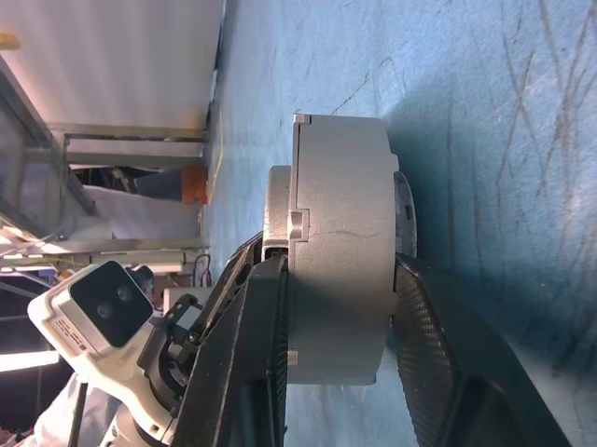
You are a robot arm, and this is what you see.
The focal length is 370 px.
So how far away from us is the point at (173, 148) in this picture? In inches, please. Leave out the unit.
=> 41.4
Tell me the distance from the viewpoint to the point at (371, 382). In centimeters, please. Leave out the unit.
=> 10.6
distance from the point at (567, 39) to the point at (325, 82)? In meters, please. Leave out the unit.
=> 0.143
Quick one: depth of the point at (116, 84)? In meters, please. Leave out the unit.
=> 0.861
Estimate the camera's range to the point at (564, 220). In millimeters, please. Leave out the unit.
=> 79
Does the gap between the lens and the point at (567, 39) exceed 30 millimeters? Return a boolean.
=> True
